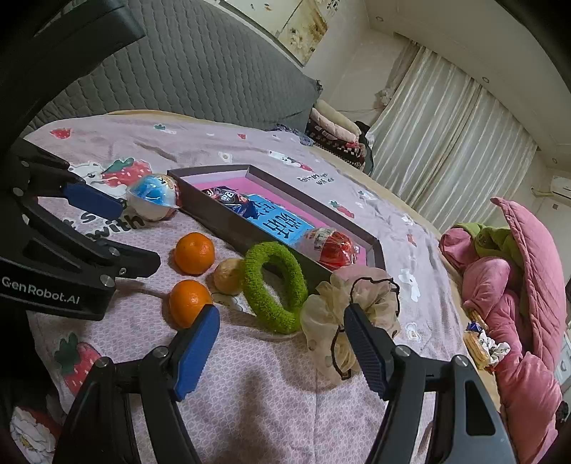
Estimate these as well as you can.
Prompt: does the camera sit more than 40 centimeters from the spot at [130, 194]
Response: no

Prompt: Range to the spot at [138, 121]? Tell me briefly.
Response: The range from the camera to the spot at [138, 121] is 16.5 inches.

